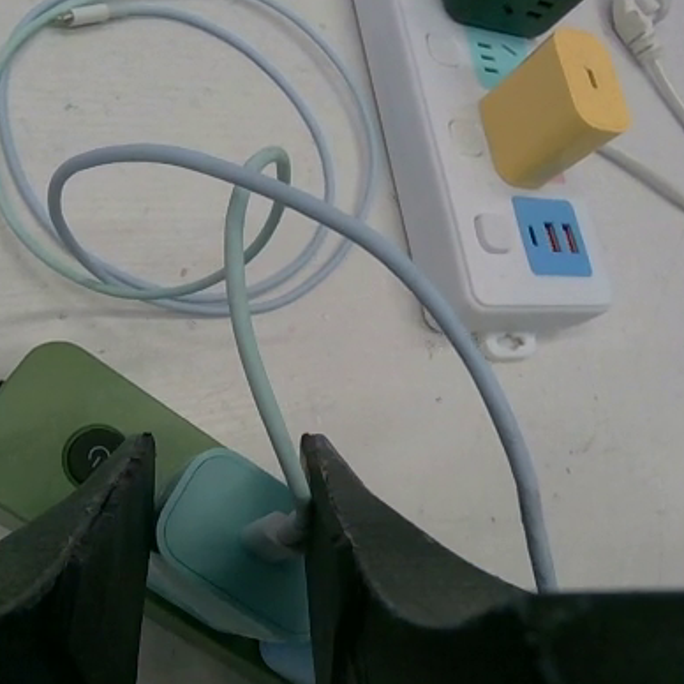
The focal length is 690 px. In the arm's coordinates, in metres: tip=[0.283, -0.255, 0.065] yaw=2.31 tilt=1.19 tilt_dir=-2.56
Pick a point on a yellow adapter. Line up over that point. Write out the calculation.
Yellow adapter: at (556, 104)
Going straight down, the gripper lands at: (232, 452)
Error right in the picture ≈ 0.121 m
Error up in the picture ≈ 0.129 m
Picture right, in the arm's axes = (cos(yaw), sin(yaw)) = (cos(2.31), sin(2.31)) = (-0.674, 0.739)
Picture up, in the arm's axes = (-sin(yaw), cos(yaw)) = (-0.739, -0.674)
Move = error right × picture right + error up × picture up = 0.121 × (-0.674, 0.739) + 0.129 × (-0.739, -0.674) = (-0.177, 0.002) m
Goal = tip + move = (0.283, -0.255) + (-0.177, 0.002) = (0.106, -0.253) m
Distance to move = √((-0.177)² + 0.002²) = 0.177 m
Already lined up (within 0.02 m)? 0.177 ≥ 0.02, so no
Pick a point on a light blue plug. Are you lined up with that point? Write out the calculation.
Light blue plug: at (226, 554)
Going straight down, the gripper lands at: (232, 452)
Error right in the picture ≈ -0.003 m
Error up in the picture ≈ -0.021 m
Picture right, in the arm's axes = (cos(yaw), sin(yaw)) = (cos(2.31), sin(2.31)) = (-0.674, 0.739)
Picture up, in the arm's axes = (-sin(yaw), cos(yaw)) = (-0.739, -0.674)
Move = error right × picture right + error up × picture up = -0.003 × (-0.674, 0.739) + (-0.021) × (-0.739, -0.674) = (0.018, 0.012) m
Goal = tip + move = (0.283, -0.255) + (0.018, 0.012) = (0.301, -0.243) m
Distance to move = √(0.018² + 0.012²) = 0.022 m
Lined up (within 0.02 m)? 0.022 ≥ 0.02, so no
